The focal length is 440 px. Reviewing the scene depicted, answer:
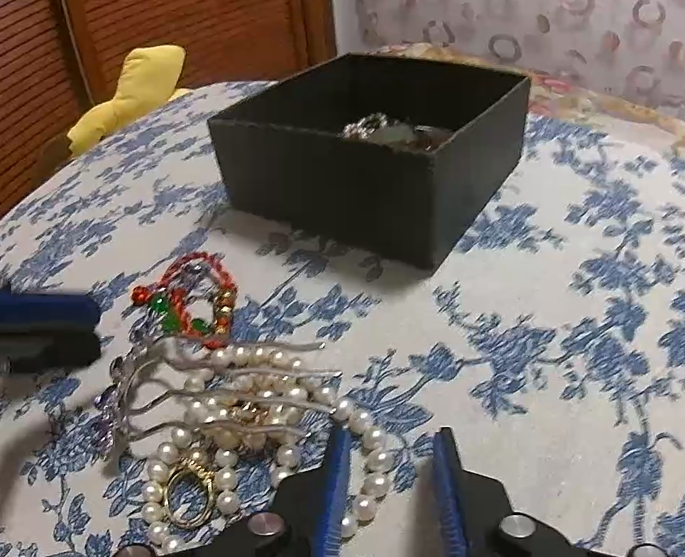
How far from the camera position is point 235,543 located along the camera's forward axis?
6.8 centimetres

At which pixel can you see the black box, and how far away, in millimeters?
[373,168], 165 millimeters

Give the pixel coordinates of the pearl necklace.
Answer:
(252, 423)

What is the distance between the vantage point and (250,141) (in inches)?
7.79

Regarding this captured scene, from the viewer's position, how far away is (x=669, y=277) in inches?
6.50

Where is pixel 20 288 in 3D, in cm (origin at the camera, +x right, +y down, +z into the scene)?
(-21.6, -0.1, 23.4)

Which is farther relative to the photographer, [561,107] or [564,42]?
[564,42]

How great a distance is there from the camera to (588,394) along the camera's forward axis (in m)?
0.13

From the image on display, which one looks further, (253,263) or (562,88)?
(562,88)

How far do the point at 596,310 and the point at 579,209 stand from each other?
7.7cm

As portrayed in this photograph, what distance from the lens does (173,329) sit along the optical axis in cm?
18.0

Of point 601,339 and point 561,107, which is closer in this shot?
point 601,339

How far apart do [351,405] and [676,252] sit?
0.18 meters

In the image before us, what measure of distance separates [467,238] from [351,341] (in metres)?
0.08

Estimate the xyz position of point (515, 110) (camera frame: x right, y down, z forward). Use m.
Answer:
(0.087, -0.090, 0.205)

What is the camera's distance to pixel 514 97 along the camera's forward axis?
197mm

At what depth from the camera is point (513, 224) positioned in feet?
0.67

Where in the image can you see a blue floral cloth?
(642, 352)

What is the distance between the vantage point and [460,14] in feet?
5.78

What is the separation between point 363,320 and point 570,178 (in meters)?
0.16
